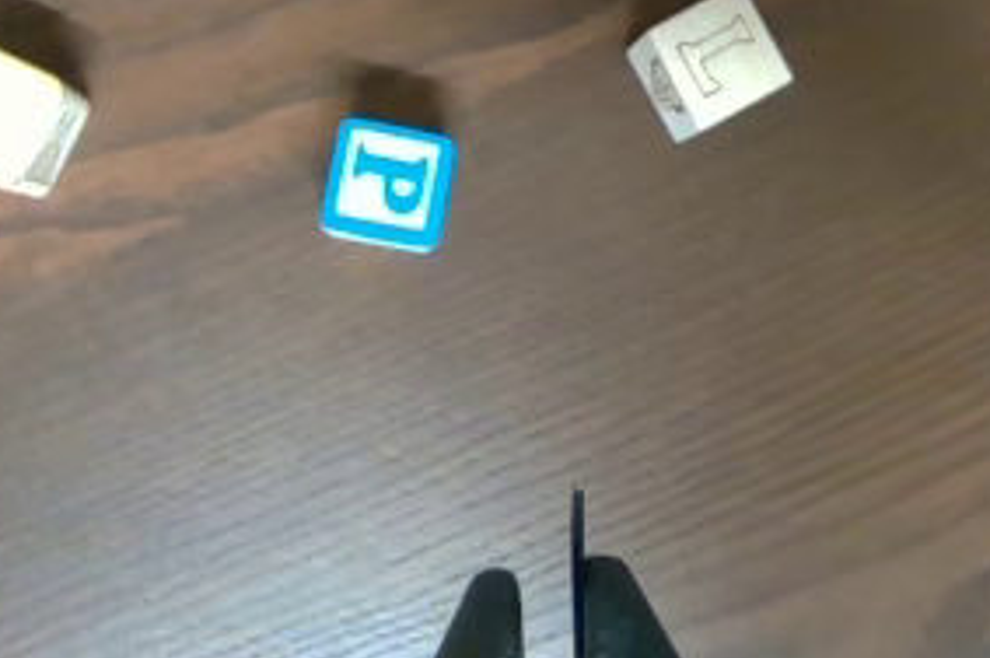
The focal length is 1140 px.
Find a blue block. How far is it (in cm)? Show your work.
Location: (390, 162)
Edge pixels: (333, 174), (449, 198)
Size in pixels = sqrt((449 - 333)^2 + (198 - 174)^2) = 118 px
Physical size ≈ 3.0 cm
Depth = focal length * physical size / size in pixels = 1140 * 3.0 / 118 = 29.0 cm
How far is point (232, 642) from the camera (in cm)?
31.2
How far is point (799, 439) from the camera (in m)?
0.34
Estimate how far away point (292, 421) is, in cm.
31.7
